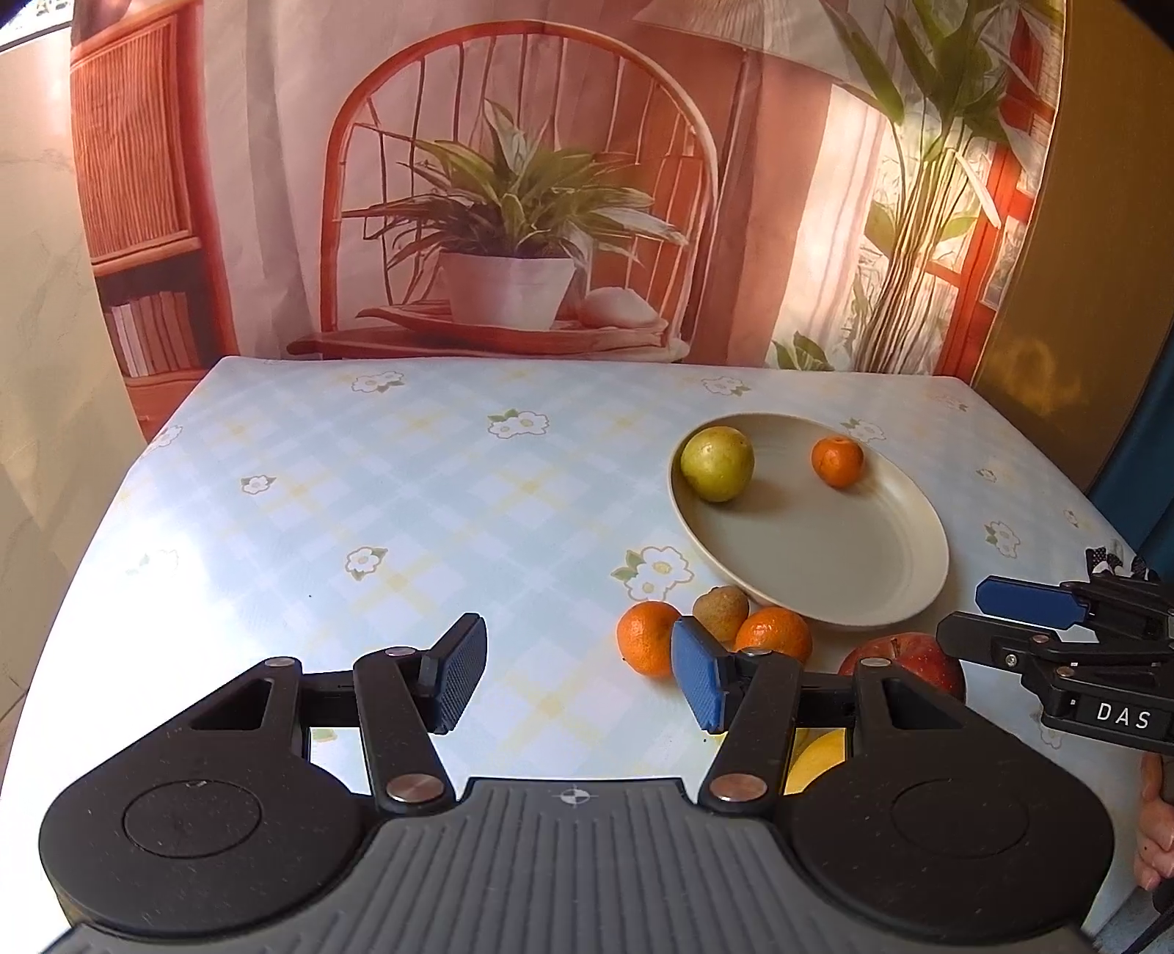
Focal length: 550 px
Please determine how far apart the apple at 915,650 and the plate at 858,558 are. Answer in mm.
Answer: approx. 125 millimeters
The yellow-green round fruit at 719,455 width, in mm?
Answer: approx. 45 millimeters
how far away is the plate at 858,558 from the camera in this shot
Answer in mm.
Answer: approx. 318 millimeters
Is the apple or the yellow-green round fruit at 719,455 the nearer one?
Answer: the apple
